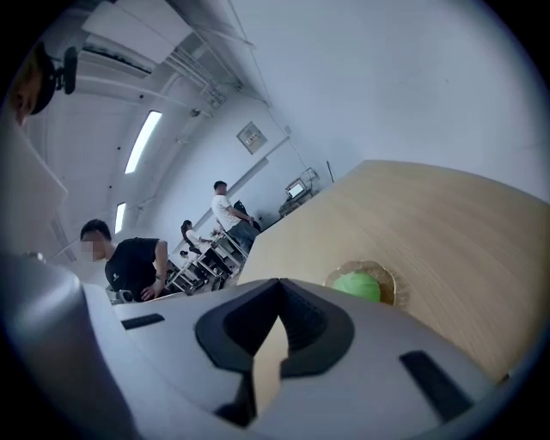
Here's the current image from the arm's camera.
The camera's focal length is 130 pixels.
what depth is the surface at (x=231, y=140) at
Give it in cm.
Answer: Close to 257.2 cm.
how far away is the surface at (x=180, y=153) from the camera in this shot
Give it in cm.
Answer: About 267.3 cm from the camera.
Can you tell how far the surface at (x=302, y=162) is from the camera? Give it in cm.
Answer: The surface at (x=302, y=162) sits about 267.8 cm away.
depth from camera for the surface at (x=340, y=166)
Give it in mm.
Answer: That's 1322 mm.
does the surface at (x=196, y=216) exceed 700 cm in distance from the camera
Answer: no
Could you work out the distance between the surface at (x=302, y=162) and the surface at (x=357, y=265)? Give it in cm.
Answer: roughly 277.6 cm
